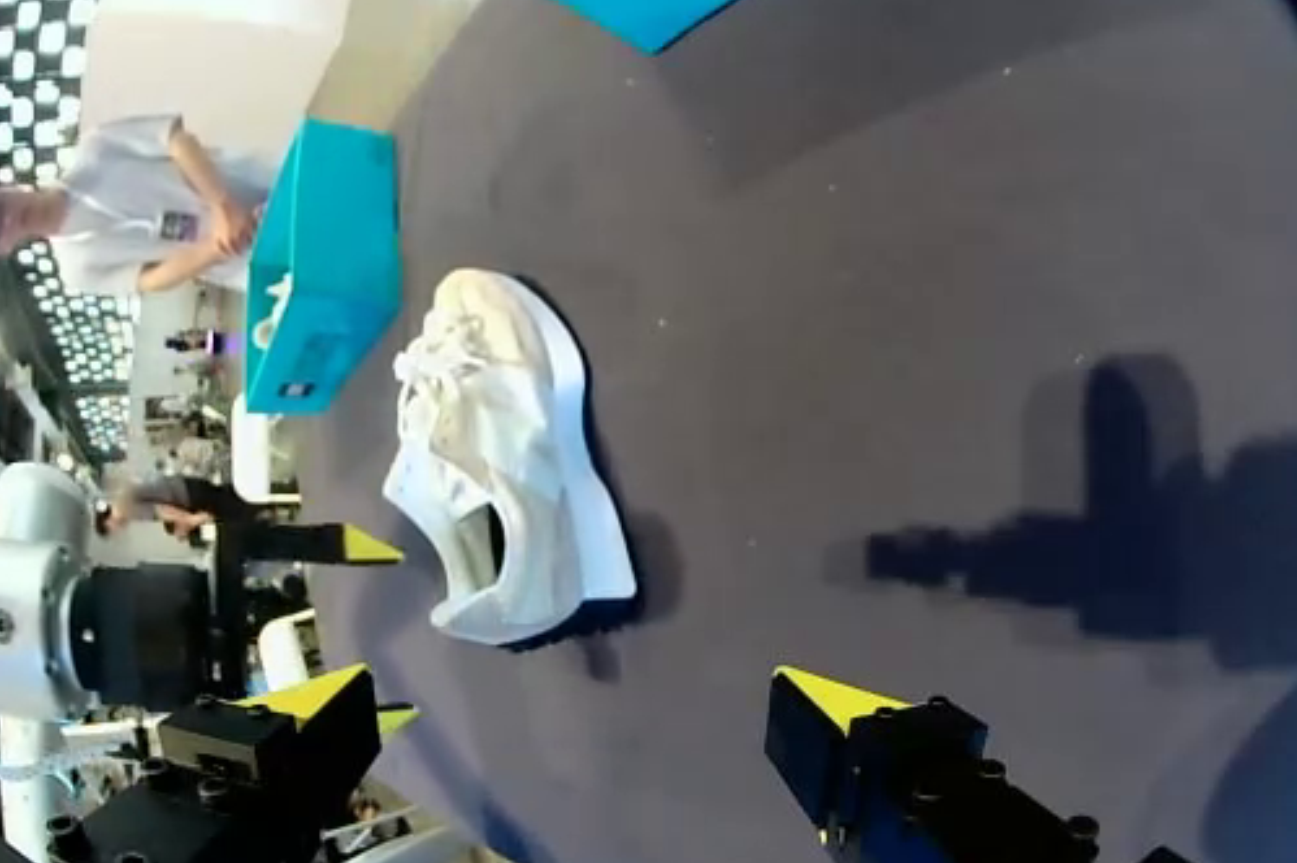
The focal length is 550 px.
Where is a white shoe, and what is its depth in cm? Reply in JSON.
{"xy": [495, 476], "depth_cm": 30.8}
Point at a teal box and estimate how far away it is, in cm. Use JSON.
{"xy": [326, 235], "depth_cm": 54.4}
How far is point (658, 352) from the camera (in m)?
0.32
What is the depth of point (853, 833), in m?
0.06
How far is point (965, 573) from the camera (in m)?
0.20
